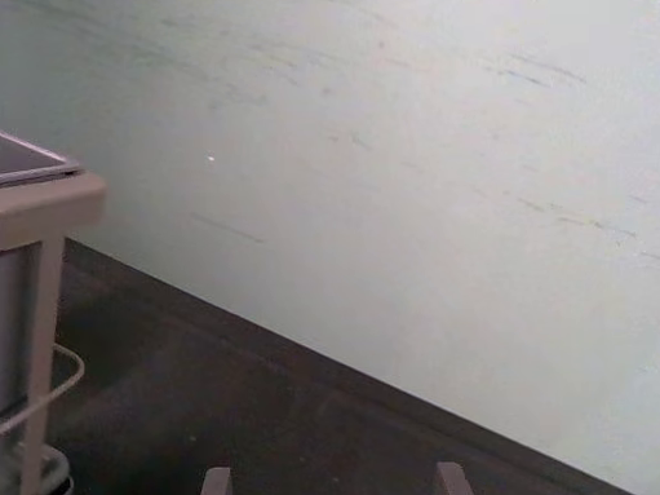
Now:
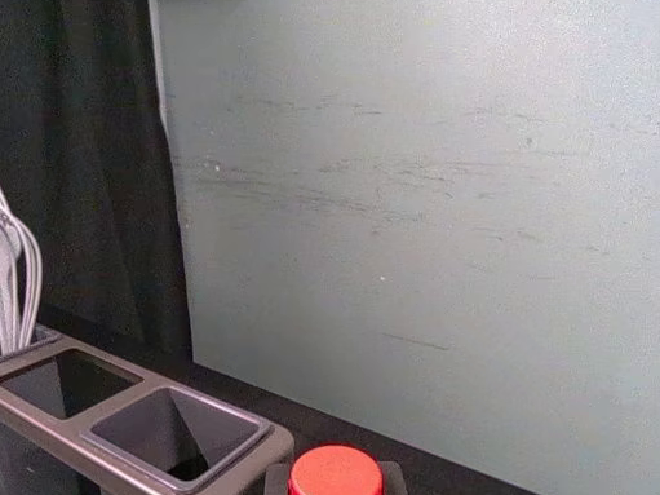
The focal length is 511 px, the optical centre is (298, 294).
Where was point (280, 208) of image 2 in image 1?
[110, 56]
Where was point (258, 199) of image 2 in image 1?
[84, 39]
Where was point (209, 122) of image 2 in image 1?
out of view
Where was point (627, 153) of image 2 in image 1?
[458, 79]
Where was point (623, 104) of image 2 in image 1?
[465, 30]
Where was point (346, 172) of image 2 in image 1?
[193, 31]
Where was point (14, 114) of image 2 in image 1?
out of view
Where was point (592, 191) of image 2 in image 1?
[423, 109]
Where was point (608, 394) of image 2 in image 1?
[396, 302]
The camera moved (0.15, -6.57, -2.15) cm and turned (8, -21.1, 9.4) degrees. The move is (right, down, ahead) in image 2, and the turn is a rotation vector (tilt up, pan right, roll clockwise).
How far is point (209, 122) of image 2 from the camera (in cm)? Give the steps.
Match in image 1: out of view, so can't triangulate
Depth by eye ≈ 86.5 cm
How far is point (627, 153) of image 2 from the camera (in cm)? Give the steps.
Match in image 1: (458, 79)
Lens distortion: small
Without the rotation = (458, 79) rotated by (-8, 21.1, -9.4) degrees = (645, 84)
Shift in y = 84 - 153 = -69 px
Pixels from centre = 84 - 294 = -210 px
Depth = (focal length · move down - pixels from centre · move ahead) / shift = (511 · (-6.57) - (-210) · (-2.15)) / (-69) = (-3357.27 - 451.5) / (-69) = -3808.77 / (-69) = 55.2 cm
